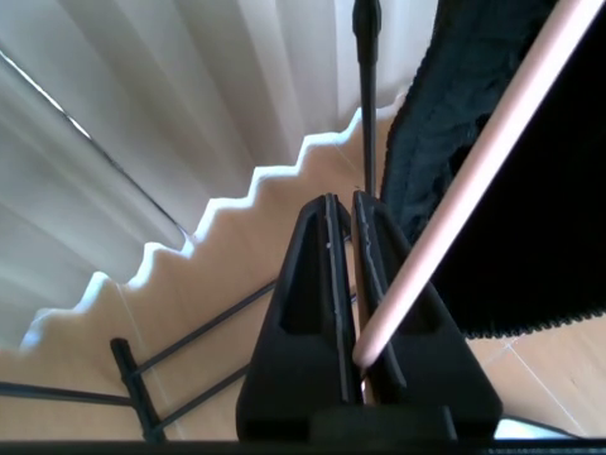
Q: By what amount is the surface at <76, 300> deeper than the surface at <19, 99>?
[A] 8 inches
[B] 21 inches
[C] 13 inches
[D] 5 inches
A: B
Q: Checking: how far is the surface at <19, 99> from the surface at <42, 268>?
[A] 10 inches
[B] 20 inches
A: B
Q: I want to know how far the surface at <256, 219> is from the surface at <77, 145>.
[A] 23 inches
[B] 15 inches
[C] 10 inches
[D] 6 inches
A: A
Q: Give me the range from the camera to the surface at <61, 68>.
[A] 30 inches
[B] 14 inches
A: A
